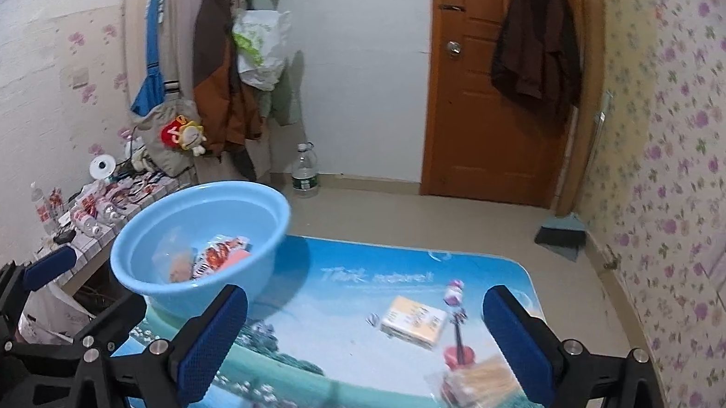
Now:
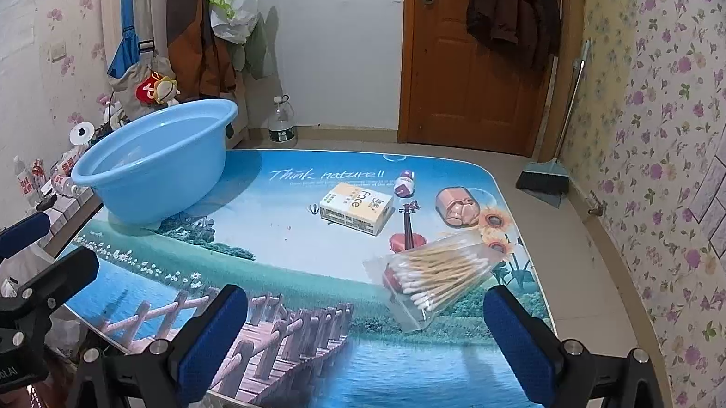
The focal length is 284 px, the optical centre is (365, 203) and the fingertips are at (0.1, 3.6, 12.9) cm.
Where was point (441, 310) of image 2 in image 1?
out of view
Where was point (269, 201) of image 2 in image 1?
[327, 308]
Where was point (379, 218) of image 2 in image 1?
[436, 336]
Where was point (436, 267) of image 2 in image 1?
[485, 383]
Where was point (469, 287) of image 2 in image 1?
[510, 398]
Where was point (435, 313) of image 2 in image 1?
out of view
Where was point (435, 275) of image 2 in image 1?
[484, 391]
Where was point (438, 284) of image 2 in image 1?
[486, 397]
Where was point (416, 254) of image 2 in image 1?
[469, 372]
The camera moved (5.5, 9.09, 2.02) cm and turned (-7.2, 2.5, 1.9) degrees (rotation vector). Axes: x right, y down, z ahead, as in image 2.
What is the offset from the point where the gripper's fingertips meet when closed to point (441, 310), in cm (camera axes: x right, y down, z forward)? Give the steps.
In image 1: out of view, so can't triangulate
Depth ≈ 19.6 cm
Right of the camera ≈ 5.7 cm
Down from the camera ≈ 8.0 cm
From the fingertips = (right, down, depth) - fingertips = (5.7, 8.0, 19.6) - (0.1, 3.6, 12.9) = (5.6, 4.4, 6.7) cm
Between the fingers? no
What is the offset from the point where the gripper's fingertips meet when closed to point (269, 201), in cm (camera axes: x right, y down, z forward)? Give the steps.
In image 1: (327, 308)
Lens distortion: too large to triangulate
Depth ≈ 32.1 cm
Right of the camera ≈ -11.2 cm
Down from the camera ≈ -0.2 cm
From the fingertips = (right, down, depth) - fingertips = (-11.2, -0.2, 32.1) - (0.1, 3.6, 12.9) = (-11.3, -3.8, 19.2) cm
Between the fingers? no
